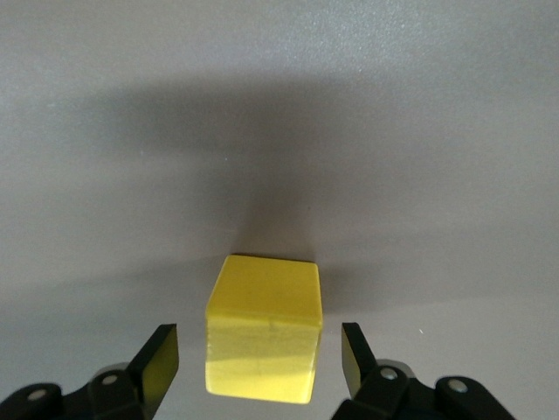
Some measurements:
the block near (264, 336) camera depth: 14.3 cm
the surface at (230, 138) camera depth: 16.3 cm
the surface at (206, 214) camera depth: 17.7 cm
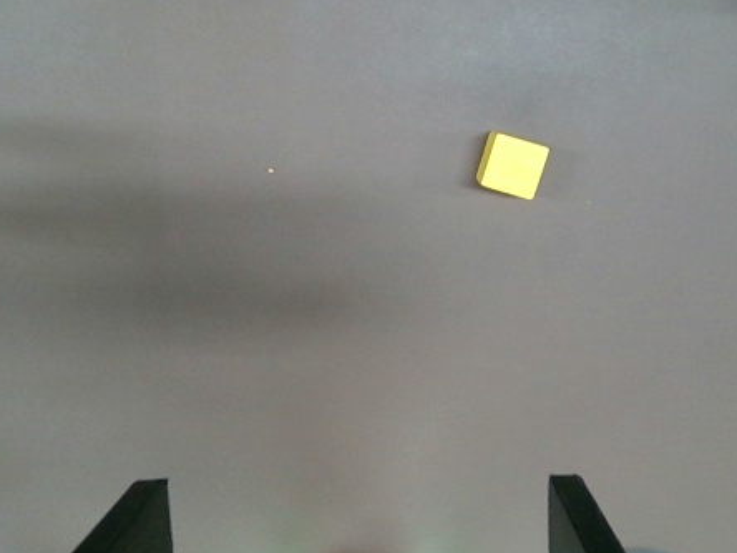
the block near (515, 163) camera depth: 56.7 cm
the surface at (321, 196) camera depth: 63.5 cm
the surface at (545, 445) camera depth: 69.2 cm
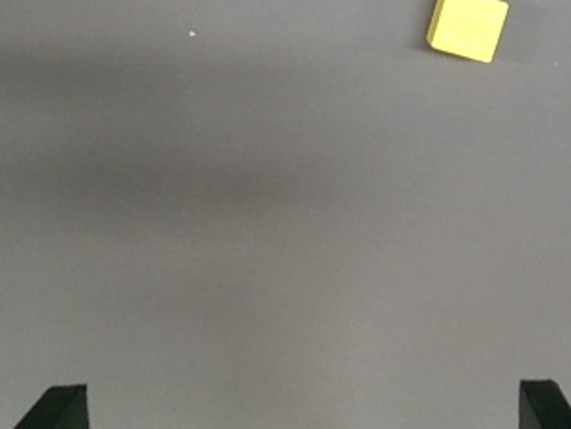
the surface at (404, 63) camera depth: 61.1 cm
the surface at (244, 213) camera depth: 67.4 cm
the yellow block near (466, 23) camera depth: 54.8 cm
